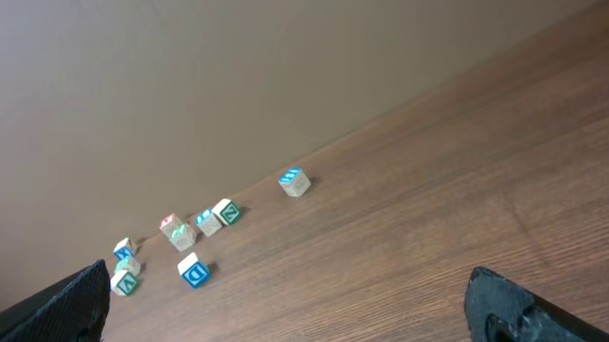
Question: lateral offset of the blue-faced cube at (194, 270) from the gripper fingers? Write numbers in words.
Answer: Left by thirteen centimetres.

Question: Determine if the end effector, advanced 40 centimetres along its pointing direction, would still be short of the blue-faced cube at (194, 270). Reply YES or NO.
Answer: NO.

